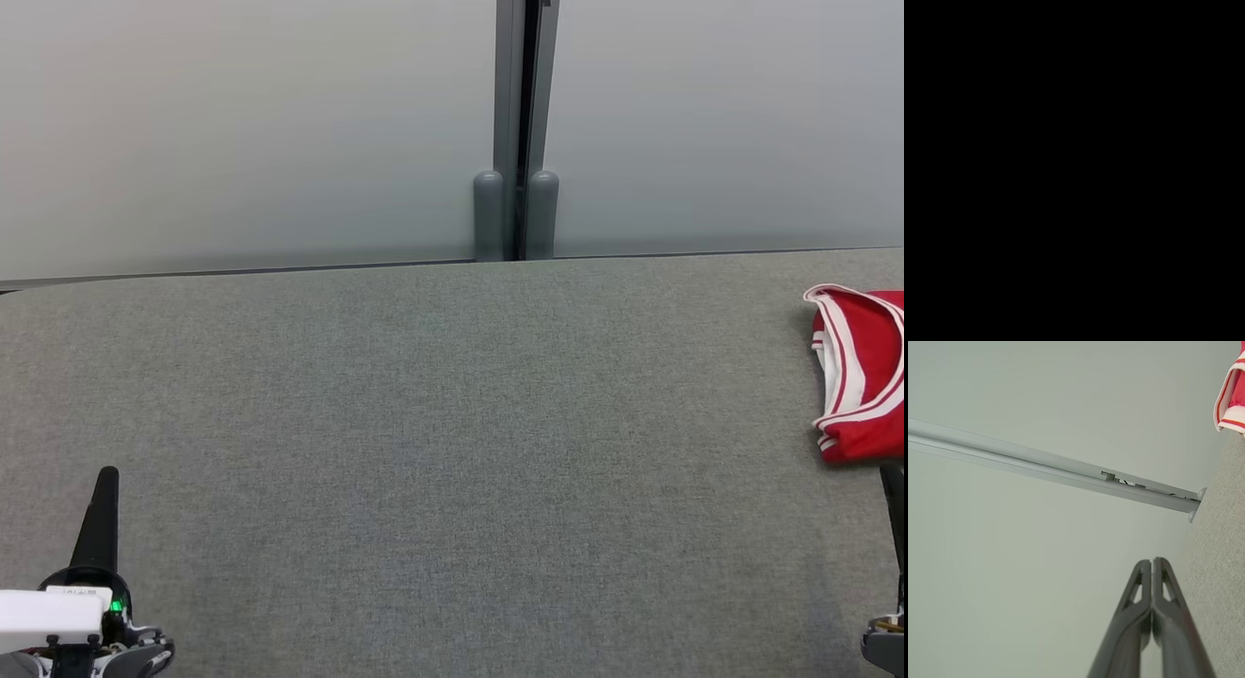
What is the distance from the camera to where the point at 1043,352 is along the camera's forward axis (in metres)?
0.523

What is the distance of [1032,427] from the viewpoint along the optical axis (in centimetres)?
56.9

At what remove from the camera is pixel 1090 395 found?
53.2 cm

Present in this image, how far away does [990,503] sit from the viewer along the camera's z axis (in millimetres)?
636

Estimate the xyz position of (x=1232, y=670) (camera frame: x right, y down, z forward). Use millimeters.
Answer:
(136, 145, 205)

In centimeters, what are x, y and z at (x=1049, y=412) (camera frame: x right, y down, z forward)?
(-4.5, -17.7, 55.4)

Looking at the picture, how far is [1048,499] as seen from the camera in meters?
0.615

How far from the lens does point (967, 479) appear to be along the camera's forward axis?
629mm

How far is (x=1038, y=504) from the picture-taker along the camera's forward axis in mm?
621

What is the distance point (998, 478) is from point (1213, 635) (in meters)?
0.507

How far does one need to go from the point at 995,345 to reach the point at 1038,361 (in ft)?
0.246

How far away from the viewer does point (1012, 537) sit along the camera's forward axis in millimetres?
649

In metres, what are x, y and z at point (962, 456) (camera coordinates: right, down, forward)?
(-0.213, -0.099, 0.614)

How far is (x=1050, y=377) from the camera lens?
1.743 feet
